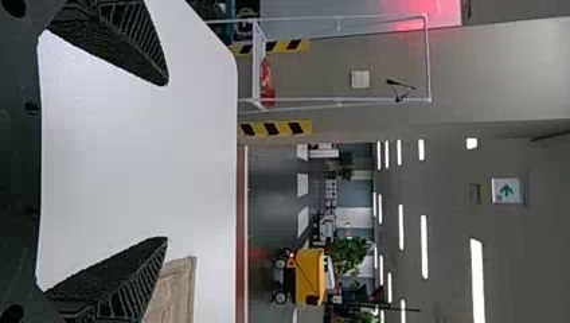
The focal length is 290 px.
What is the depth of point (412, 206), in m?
7.197
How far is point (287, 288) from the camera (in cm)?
441.9
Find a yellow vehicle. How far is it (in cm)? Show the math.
Pixel: (305, 265)
Endpoints: (303, 249), (303, 304)
Apparent size = 304 - 249 = 55 px
Actual size ~ 77.1 cm
Depth = focal length * actual size / apparent size = 290 * 77.1 / 55 = 406.5 cm
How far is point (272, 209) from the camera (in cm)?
449.7
